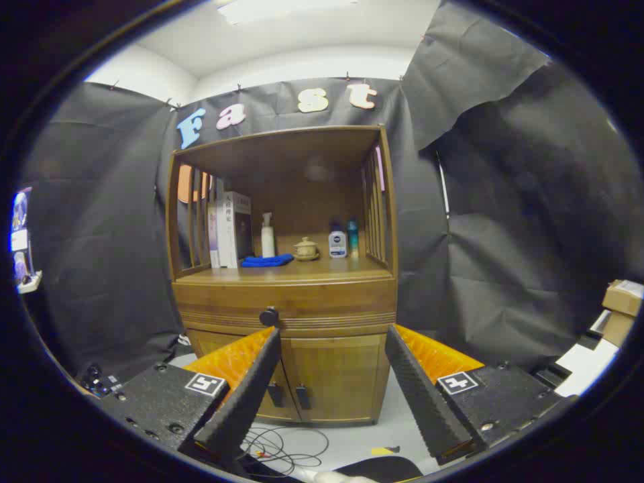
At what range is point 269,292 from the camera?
17.68 inches

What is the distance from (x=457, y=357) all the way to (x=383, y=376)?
19.97 inches

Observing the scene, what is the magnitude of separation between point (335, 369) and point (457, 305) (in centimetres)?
71.8

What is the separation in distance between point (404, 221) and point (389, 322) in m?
0.830

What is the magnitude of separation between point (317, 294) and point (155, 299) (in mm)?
1500

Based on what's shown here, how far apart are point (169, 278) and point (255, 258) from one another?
104.4cm

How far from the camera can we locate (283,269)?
0.635 metres

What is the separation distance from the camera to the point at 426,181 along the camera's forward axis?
106.1 centimetres

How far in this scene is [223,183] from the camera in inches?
31.70

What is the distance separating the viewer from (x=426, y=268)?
1.067 meters

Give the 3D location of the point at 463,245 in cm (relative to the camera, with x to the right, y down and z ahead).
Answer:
(66.4, 1.8, 85.8)

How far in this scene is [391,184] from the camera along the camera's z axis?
1.425 ft

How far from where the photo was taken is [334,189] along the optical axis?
948mm

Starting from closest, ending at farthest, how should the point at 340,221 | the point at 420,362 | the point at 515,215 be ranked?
the point at 420,362 → the point at 515,215 → the point at 340,221

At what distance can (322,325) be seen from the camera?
0.444 meters

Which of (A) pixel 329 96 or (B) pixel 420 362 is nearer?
(B) pixel 420 362

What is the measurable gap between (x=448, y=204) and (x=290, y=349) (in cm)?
104.3

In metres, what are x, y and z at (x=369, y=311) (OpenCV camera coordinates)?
(0.100, 0.173, 0.436)

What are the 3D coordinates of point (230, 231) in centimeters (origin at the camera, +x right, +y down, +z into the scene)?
(-31.3, -3.9, 69.1)

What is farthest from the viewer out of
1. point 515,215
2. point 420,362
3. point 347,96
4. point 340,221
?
point 347,96

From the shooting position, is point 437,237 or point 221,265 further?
point 437,237

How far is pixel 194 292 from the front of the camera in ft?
1.520

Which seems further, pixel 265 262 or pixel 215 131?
pixel 215 131
